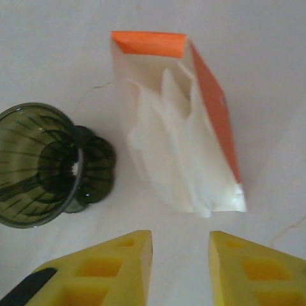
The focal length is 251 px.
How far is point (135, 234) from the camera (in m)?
0.086
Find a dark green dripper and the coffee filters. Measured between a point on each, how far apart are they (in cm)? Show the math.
Dark green dripper: pixel (32, 166), depth: about 25.4 cm
Coffee filters: pixel (166, 147), depth: about 17.4 cm
Gap in the image plane: about 14.1 cm
Depth gap = 25.4 - 17.4 = 8.0 cm
Total distance = sqrt(gap in the image plane^2 + depth gap^2) = sqrt(14.1^2 + 8.0^2) = 16.2 cm
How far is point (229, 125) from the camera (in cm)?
25.6
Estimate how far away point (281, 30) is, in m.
0.269
